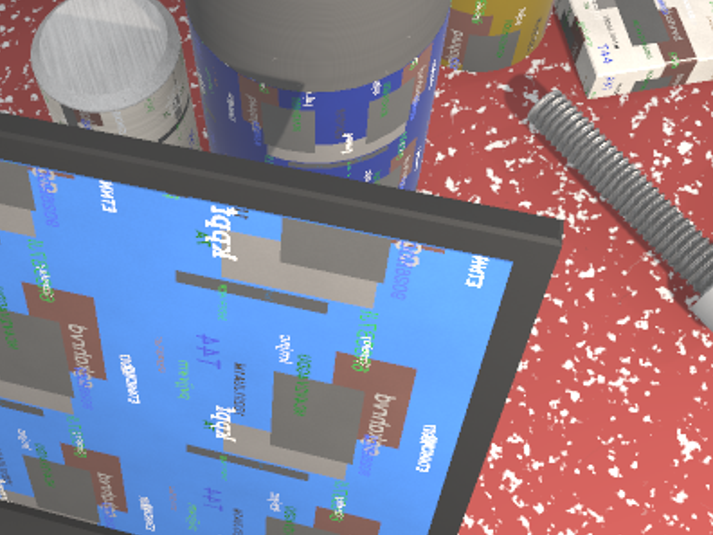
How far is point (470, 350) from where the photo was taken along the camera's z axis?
272 mm

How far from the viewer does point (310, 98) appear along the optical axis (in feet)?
1.08

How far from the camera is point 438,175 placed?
49.4 centimetres

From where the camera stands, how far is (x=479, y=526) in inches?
16.95

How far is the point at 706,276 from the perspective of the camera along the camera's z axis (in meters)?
0.46

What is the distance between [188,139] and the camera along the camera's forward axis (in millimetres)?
402

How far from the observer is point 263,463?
339 mm

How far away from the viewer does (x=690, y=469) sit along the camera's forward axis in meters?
0.44
